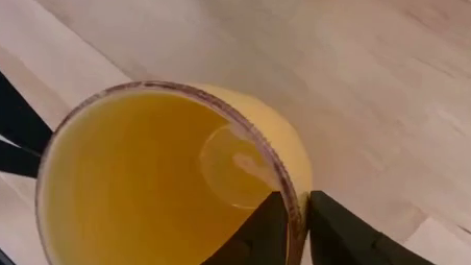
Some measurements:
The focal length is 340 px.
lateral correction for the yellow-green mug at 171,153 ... left
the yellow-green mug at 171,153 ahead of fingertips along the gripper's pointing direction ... 58mm
